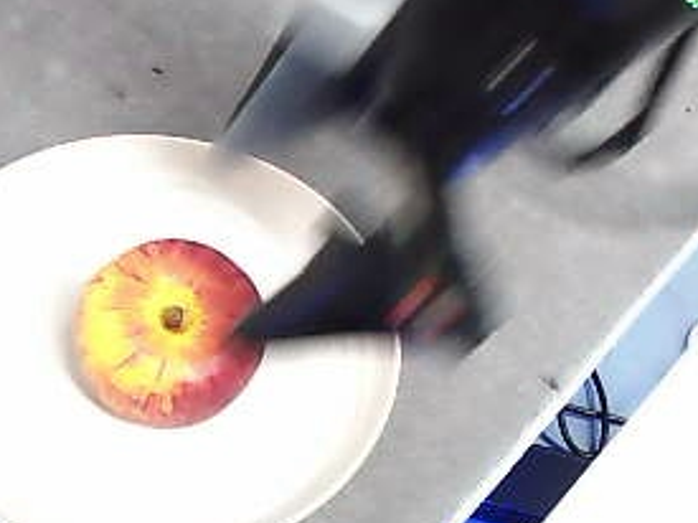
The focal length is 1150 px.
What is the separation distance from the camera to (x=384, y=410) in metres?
0.48

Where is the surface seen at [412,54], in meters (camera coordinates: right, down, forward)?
(0.016, -0.053, 0.298)

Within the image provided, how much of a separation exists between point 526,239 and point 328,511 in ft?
0.57

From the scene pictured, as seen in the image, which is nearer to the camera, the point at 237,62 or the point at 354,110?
the point at 354,110

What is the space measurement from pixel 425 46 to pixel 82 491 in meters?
0.24

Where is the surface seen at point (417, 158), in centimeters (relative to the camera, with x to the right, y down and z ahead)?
(1.9, -2.8, 32.0)

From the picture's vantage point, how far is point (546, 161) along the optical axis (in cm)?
59.3

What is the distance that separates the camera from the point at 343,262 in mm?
354

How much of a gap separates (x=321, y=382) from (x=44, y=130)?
17.8 cm

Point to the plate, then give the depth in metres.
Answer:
(8, 427), 0.460 metres

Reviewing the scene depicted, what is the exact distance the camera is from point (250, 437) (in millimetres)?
474

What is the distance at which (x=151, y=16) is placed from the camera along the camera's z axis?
0.60m

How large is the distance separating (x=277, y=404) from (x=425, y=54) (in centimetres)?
22.4

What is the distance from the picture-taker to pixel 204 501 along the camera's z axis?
456 millimetres

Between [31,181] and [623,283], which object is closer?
[31,181]

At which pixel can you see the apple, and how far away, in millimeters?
(166, 326), 440 millimeters

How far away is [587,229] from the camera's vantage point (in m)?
0.57

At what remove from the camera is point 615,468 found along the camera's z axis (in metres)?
0.50

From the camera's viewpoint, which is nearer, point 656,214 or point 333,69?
point 333,69
